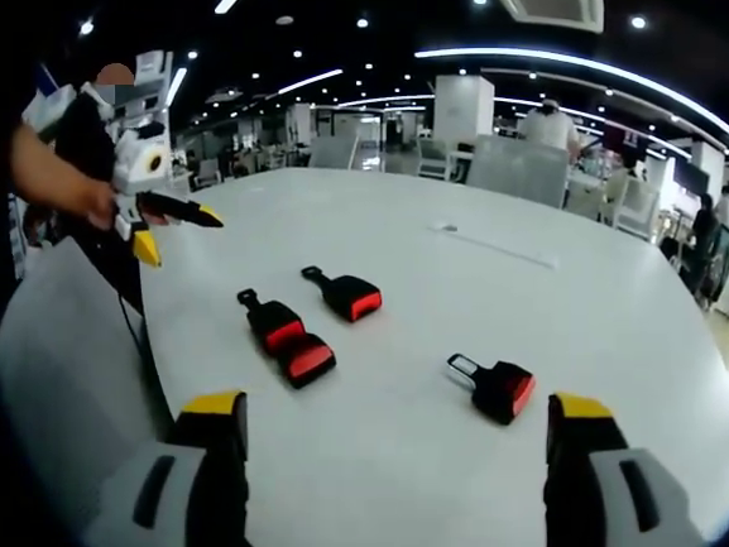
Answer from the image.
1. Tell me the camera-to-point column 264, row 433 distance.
18.6 cm
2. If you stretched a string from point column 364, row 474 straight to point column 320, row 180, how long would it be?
121.2 cm
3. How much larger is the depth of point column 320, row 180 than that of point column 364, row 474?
103.9 cm
